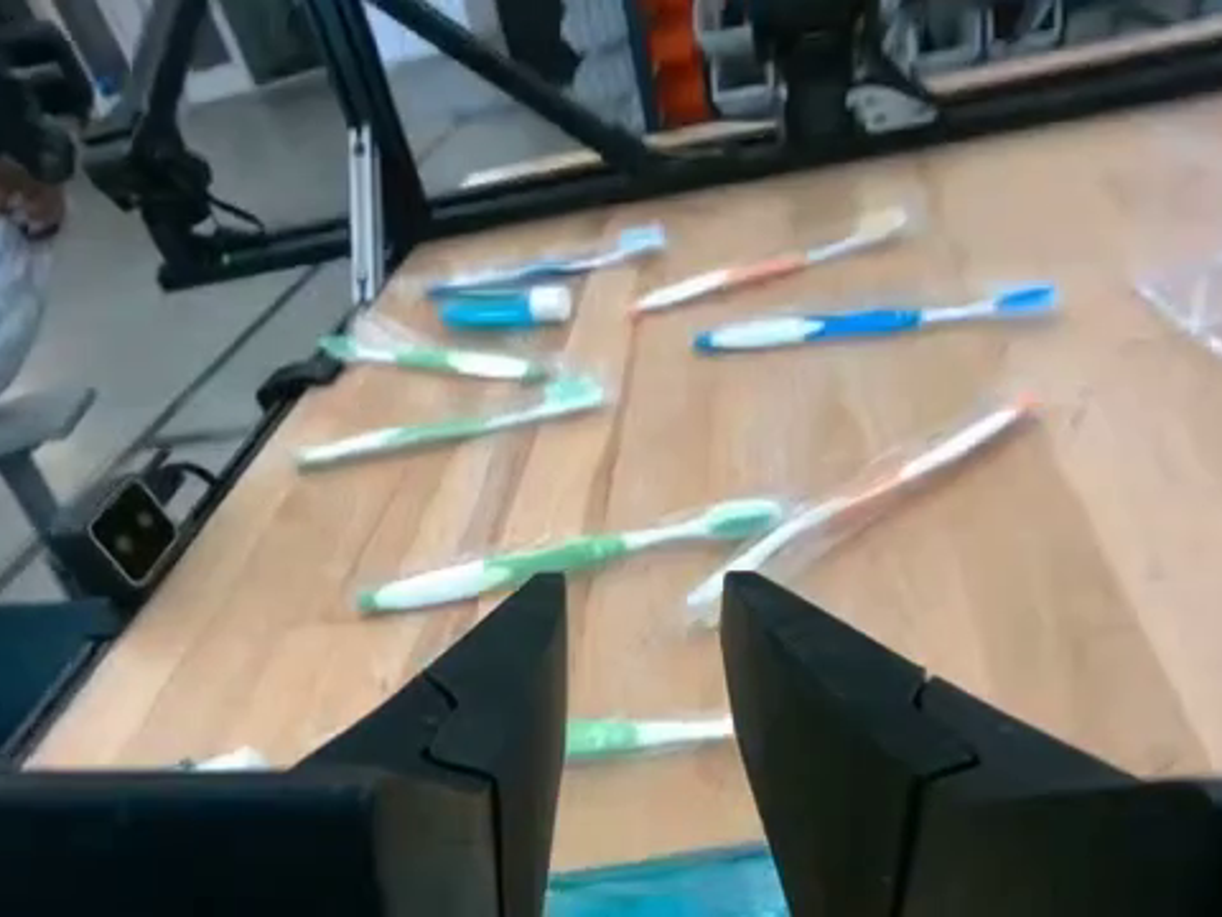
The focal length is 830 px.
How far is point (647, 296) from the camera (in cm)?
53.6
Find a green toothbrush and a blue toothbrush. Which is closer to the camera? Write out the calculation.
Green toothbrush: pixel (731, 520), depth: about 33.2 cm
Blue toothbrush: pixel (1022, 301), depth: about 41.0 cm
Compare the depths: 33.2 < 41.0
Closer: green toothbrush
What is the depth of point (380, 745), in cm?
6.2
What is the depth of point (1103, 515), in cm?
30.0
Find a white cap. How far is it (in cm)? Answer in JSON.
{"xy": [546, 296], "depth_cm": 54.1}
